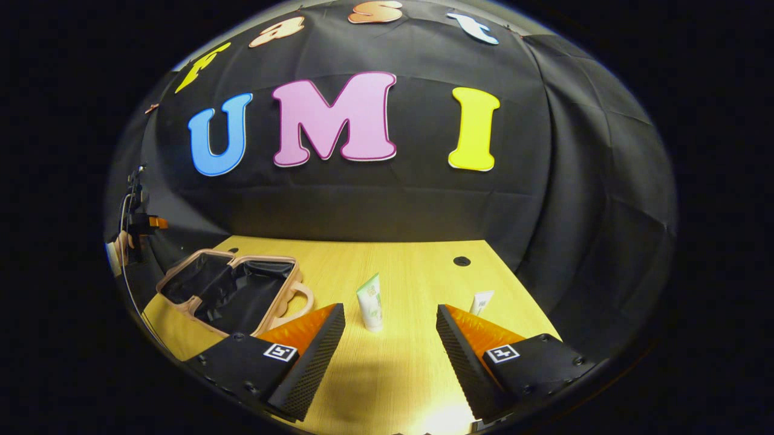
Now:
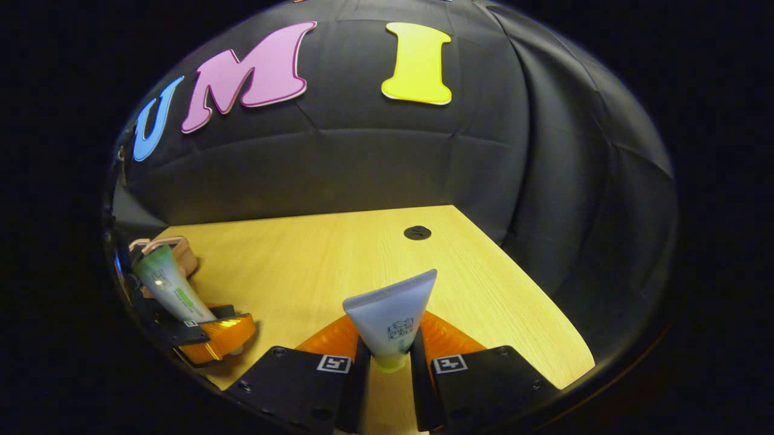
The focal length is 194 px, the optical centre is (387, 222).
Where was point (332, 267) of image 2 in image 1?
[414, 283]
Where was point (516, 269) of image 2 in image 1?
[520, 288]
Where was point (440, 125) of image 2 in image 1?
[483, 186]
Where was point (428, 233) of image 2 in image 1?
[469, 262]
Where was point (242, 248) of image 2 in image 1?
[335, 266]
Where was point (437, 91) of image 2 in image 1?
[485, 160]
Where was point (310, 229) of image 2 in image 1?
[388, 255]
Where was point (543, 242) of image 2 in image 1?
[547, 269]
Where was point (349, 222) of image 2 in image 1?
[415, 251]
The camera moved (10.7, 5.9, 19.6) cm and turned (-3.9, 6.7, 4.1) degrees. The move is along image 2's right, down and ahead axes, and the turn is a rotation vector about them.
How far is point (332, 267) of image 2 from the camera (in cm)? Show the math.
In image 1: (414, 283)
Lens distortion: too large to triangulate
Estimated depth ≈ 28.6 cm
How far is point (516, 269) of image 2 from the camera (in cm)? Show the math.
In image 1: (520, 288)
Lens distortion: too large to triangulate
Estimated depth ≈ 25.2 cm
